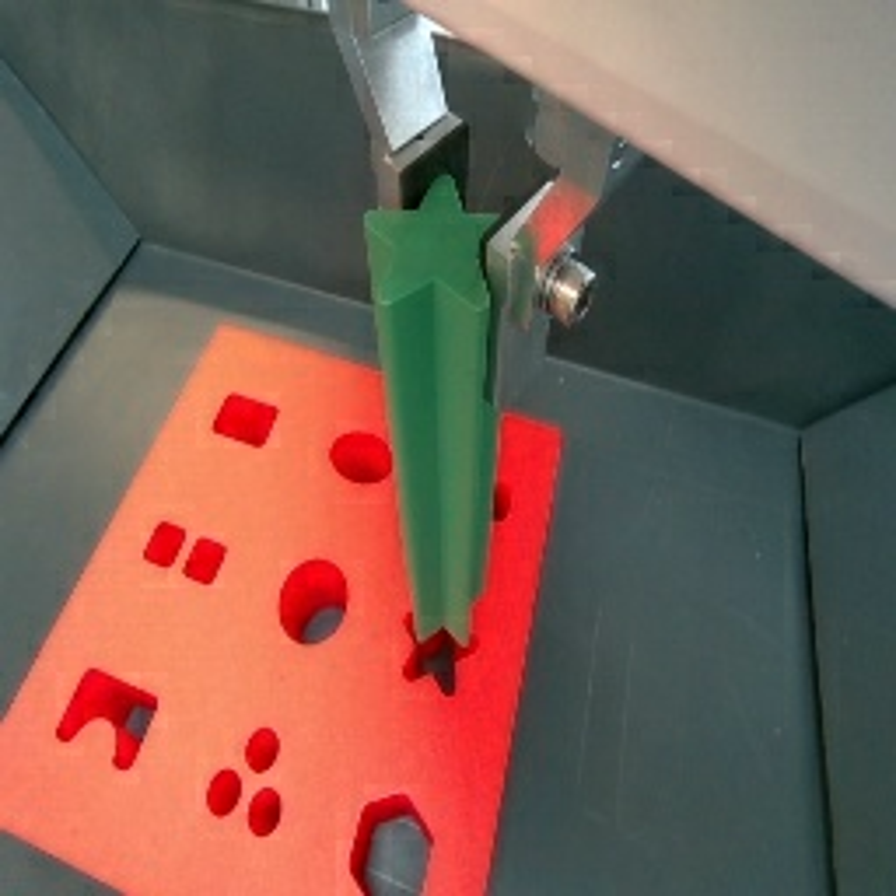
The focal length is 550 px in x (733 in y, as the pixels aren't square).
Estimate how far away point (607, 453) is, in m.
0.376
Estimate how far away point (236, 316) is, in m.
0.431
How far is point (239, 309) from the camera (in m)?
0.436
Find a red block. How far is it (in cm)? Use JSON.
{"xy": [250, 729], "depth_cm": 25.2}
